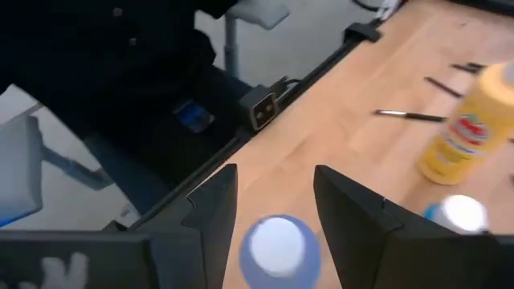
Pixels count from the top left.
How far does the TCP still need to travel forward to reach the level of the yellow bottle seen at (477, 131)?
113 mm forward.
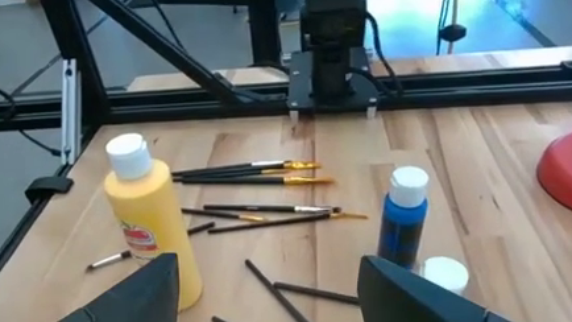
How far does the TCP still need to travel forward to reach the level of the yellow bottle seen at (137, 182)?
196 mm forward.
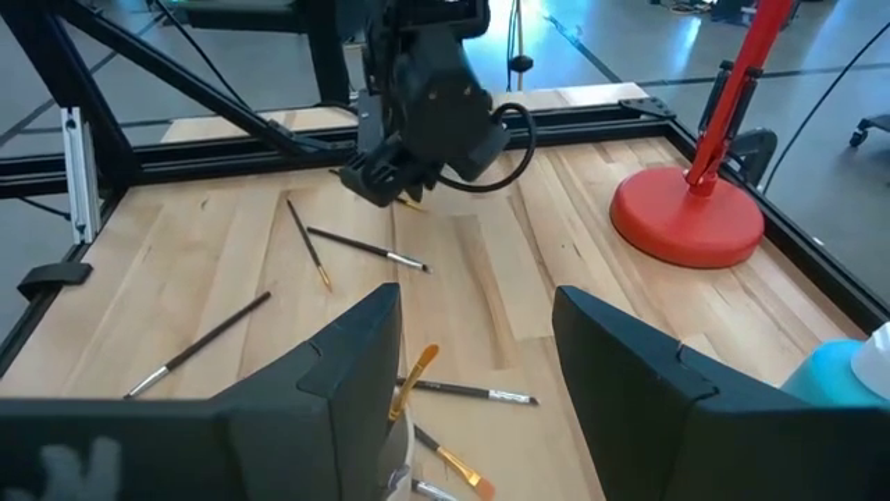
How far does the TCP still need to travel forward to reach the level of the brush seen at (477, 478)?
130 mm forward.
